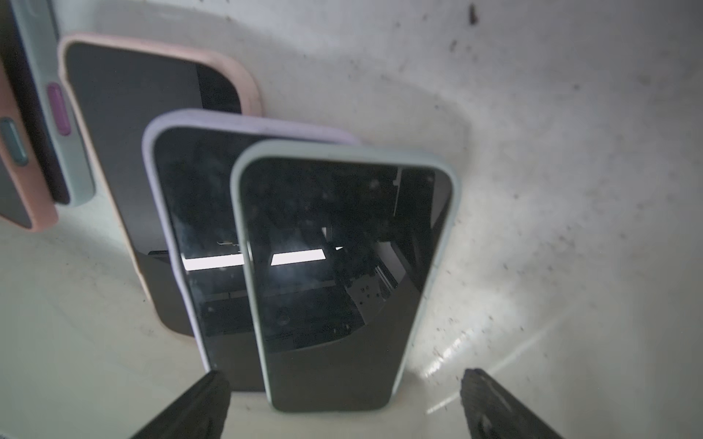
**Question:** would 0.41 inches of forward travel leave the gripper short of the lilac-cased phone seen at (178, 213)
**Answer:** yes

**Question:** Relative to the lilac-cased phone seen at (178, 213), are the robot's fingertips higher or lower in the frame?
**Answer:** lower

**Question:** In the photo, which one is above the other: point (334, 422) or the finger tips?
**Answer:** the finger tips

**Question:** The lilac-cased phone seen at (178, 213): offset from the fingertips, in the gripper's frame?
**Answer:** left by 2.5 inches / up by 2.0 inches / forward by 0.9 inches

